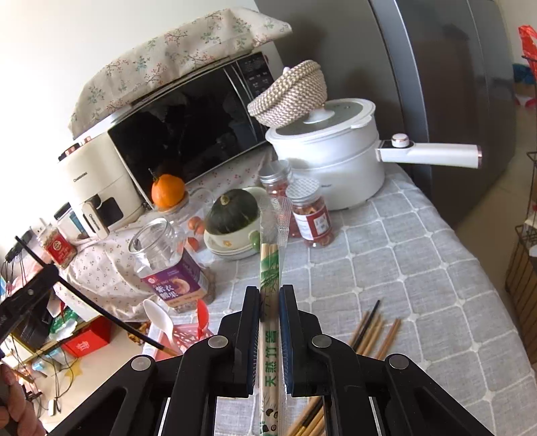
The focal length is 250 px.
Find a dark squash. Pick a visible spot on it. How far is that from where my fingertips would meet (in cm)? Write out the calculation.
Where the fingertips would meet: pixel (271, 293), depth ≈ 12.9 cm
Dark squash: pixel (234, 209), depth ≈ 47.4 cm
Ahead = object depth - fingertip depth = 47.4 - 12.9 = 34.5 cm
Right of the fingertips ≈ -6.9 cm
Down from the fingertips ≈ -6.7 cm
Distance = √(ahead² + right² + down²) = √(34.5² + (-6.9)² + (-6.7)²) = 35.8 cm
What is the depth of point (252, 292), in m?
0.112
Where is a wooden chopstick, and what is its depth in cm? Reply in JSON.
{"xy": [392, 333], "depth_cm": 26.6}
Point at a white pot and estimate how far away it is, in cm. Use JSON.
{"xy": [334, 146], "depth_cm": 40.3}
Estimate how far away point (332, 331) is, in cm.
31.2
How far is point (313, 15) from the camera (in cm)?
50.5
